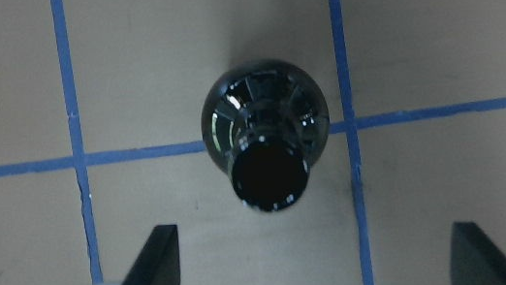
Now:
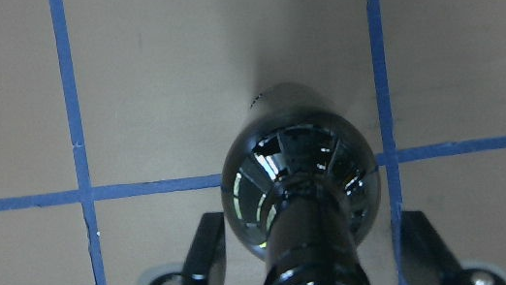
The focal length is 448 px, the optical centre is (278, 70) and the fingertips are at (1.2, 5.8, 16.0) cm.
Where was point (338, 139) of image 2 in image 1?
[297, 84]
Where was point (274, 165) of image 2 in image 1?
[242, 100]
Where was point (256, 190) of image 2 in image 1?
[226, 121]
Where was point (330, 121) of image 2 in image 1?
[291, 71]
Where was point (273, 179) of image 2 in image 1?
[239, 108]
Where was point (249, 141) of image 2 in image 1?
[222, 86]
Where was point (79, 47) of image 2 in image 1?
[75, 28]
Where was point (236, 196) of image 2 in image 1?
[214, 133]
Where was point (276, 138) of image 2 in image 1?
[245, 81]
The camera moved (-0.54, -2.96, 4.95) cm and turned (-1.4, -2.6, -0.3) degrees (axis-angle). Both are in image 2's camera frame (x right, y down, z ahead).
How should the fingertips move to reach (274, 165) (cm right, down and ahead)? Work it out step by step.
Match in image 1: (242, 100)
Lens distortion: small
Corrected for the turn = (242, 100) rotated by (1.4, 2.6, 0.3) degrees = (262, 89)
Parallax in y = 89 − 165 = -76 px
Pixels from centre = 89 − 70 = 19 px
Depth = (focal length × move down − pixels from centre × move ahead) / parallax = (448 × (-2.96) − 19 × 4.95) / (-76) = (-1326.08 − 94.05) / (-76) = -1420.13 / (-76) = 18.7 cm
Right of the camera = (x − centre x) × depth / focal length = (274 − 278) × 18.7 / 448 = -0.2 cm
Down from the camera = (y − centre y) × depth / focal length = (165 − 70) × 18.7 / 448 = 4.0 cm
From the fingertips = (right, down, depth) − fingertips = (-0.2, 4.0, 18.7) − (1.2, 5.8, 16.0) = (-1.4, -1.8, 2.7) cm
Between the fingers? no
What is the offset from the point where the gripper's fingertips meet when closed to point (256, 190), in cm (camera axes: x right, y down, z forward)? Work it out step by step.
Match in image 1: (226, 121)
Lens distortion: small
Corrected for the turn = (226, 121) rotated by (1.4, 2.6, 0.3) degrees = (246, 110)
Parallax in y = 110 − 190 = -80 px
Pixels from centre = 110 − 70 = 40 px
Depth = (focal length × move down − pixels from centre × move ahead) / parallax = (448 × (-2.96) − 40 × 4.95) / (-80) = (-1326.08 − 198) / (-80) = -1524.08 / (-80) = 19.1 cm
Right of the camera = (x − centre x) × depth / focal length = (256 − 278) × 19.1 / 448 = -0.9 cm
Down from the camera = (y − centre y) × depth / focal length = (190 − 70) × 19.1 / 448 = 5.1 cm
From the fingertips = (right, down, depth) − fingertips = (-0.9, 5.1, 19.1) − (1.2, 5.8, 16.0) = (-2.1, -0.7, 3.1) cm
Between the fingers? no
